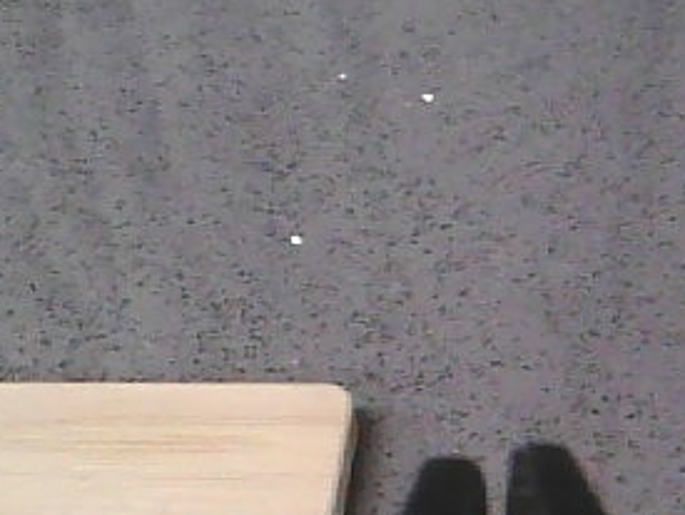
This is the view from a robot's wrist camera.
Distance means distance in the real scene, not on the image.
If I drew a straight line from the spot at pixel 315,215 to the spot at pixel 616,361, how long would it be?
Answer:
0.135 metres
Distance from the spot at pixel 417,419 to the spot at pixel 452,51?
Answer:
0.216 metres
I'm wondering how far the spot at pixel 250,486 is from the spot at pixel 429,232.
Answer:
0.136 metres
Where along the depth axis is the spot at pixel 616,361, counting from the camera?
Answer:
0.390 metres
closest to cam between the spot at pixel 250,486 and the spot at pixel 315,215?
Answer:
the spot at pixel 250,486
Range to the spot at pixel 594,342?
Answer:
0.398 metres
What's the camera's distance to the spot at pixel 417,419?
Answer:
0.384 metres
